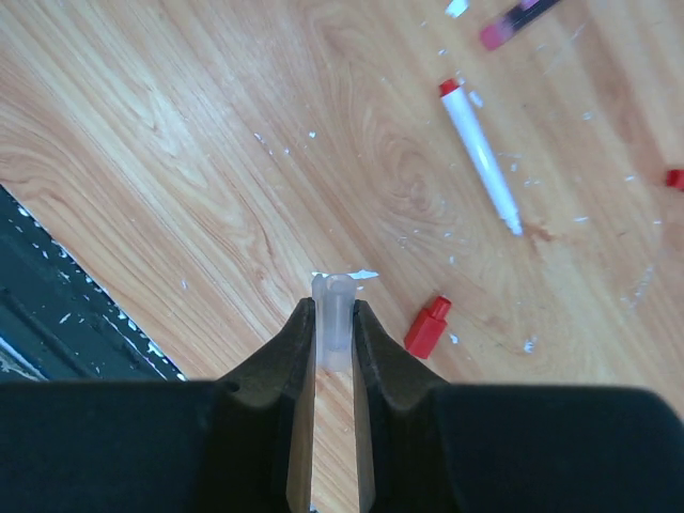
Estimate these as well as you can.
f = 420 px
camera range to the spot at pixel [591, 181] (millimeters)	205
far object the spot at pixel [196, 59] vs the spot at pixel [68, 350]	spot at pixel [68, 350]
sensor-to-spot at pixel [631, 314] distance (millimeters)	228
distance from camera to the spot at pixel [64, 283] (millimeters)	220
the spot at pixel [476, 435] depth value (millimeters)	32
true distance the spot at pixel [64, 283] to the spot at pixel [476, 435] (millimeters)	246
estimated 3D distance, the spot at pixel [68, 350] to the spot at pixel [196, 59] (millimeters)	173
